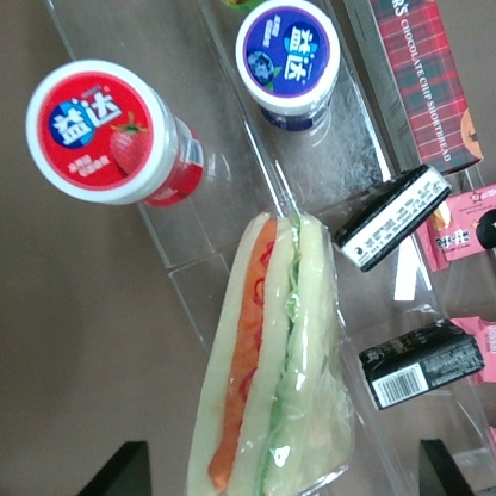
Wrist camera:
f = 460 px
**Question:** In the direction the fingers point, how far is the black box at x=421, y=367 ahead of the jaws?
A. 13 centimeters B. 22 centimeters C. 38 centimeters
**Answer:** A.

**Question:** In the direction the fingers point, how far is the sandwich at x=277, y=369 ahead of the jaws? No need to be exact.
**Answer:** 5 centimeters

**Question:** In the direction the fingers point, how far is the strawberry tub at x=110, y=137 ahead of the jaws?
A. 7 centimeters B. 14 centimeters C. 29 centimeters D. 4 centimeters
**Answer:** D.

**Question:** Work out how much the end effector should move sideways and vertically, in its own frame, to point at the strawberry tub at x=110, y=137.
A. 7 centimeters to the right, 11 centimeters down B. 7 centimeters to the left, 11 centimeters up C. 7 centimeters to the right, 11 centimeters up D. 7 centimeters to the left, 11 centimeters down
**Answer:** B.

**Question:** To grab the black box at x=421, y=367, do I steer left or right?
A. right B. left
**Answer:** A.

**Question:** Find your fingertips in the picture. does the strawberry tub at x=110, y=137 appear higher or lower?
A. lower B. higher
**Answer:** B.

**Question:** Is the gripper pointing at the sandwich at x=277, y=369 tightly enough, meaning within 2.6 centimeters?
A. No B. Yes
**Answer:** B.

